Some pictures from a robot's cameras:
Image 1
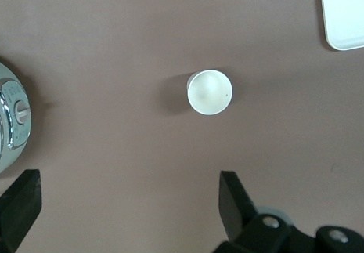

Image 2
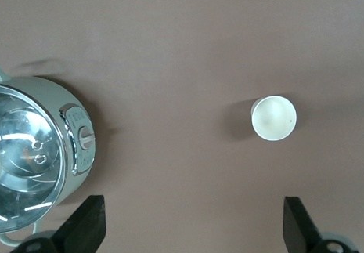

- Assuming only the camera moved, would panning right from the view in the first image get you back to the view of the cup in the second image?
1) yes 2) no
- 2)
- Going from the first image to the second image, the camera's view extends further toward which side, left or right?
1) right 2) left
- 2)
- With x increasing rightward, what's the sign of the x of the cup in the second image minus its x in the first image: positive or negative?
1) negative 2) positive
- 2)
